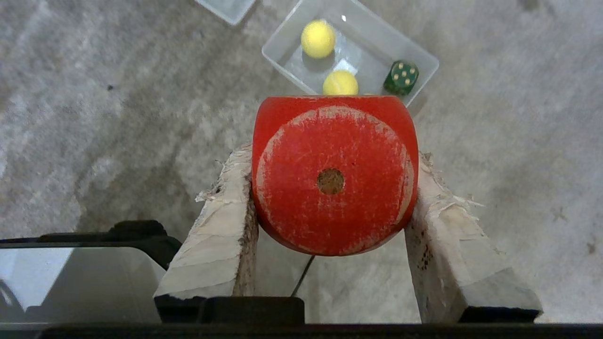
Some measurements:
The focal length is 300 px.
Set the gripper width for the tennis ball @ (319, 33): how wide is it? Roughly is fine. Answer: Something like 6 centimetres.
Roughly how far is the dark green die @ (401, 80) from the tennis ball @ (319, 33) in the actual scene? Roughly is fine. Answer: The distance is about 17 centimetres.
